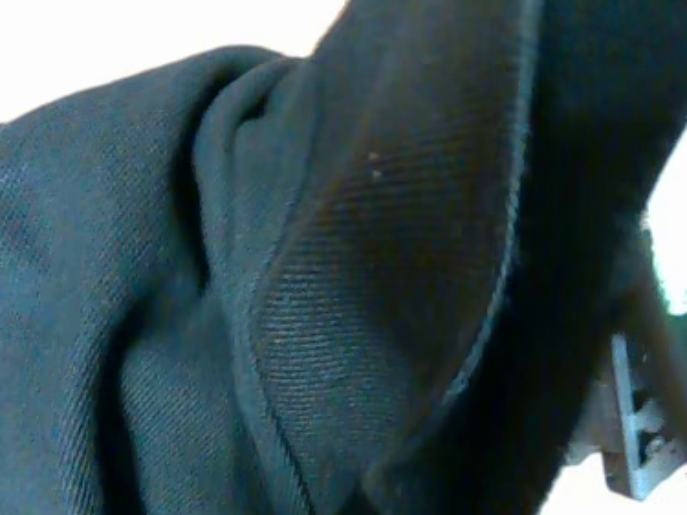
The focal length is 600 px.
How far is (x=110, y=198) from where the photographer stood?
0.430ft

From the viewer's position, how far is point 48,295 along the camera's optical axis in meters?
0.133

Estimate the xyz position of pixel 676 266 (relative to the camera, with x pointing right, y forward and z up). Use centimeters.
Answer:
(10.3, 17.0, -0.3)

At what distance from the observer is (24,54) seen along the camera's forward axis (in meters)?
0.209

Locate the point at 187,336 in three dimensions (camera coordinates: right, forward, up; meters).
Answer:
(-0.030, 0.124, -0.016)

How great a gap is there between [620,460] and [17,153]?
180 mm

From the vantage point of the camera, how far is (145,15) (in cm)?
22.0

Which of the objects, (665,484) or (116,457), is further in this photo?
(665,484)

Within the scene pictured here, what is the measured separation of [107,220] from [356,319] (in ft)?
0.224

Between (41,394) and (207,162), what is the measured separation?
0.188ft

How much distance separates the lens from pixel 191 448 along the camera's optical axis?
117 mm

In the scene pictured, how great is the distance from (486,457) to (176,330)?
7.2 cm

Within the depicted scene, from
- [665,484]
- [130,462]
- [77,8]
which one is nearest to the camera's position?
[130,462]

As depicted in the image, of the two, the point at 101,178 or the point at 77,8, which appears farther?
the point at 77,8

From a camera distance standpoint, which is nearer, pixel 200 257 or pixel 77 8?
pixel 200 257

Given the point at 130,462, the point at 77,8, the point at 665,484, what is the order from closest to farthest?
the point at 130,462 → the point at 77,8 → the point at 665,484

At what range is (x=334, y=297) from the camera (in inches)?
3.38

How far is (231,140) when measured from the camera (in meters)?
0.125

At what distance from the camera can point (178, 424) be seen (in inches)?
4.65

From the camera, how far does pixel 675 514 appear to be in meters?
0.336

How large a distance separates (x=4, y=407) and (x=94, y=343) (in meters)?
0.027

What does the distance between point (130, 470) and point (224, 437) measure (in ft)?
0.069

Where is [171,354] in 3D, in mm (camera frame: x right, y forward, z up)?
(-33, 123, -19)
